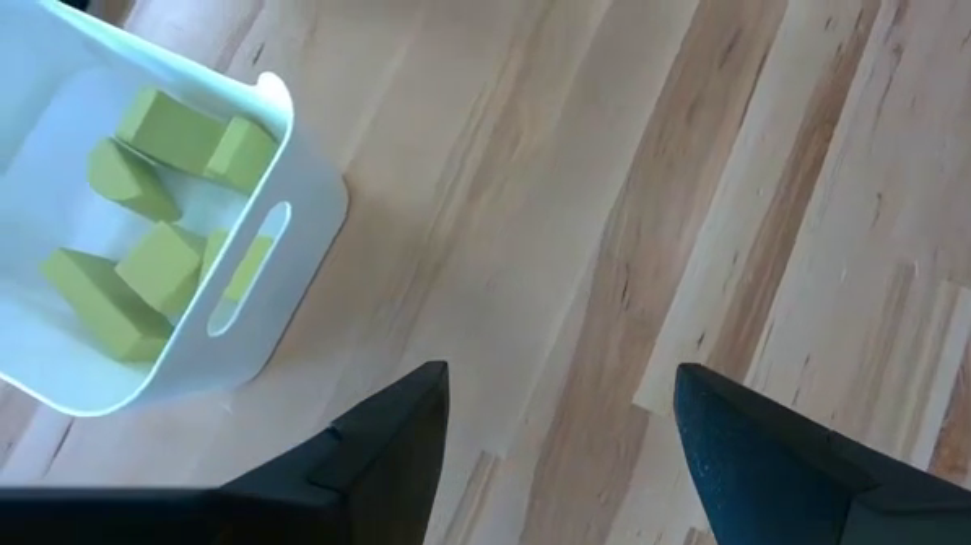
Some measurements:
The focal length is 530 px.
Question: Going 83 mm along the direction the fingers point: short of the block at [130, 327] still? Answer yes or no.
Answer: Yes

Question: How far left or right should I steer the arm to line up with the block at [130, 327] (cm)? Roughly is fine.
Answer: 18 cm to the left

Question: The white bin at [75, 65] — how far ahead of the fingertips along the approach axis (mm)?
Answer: 210 mm

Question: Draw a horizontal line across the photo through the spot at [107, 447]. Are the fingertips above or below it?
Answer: Above

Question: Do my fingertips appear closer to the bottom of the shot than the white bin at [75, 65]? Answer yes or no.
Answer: Yes

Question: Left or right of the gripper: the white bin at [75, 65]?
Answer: Left

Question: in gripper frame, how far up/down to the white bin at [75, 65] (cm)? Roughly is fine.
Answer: 8 cm up

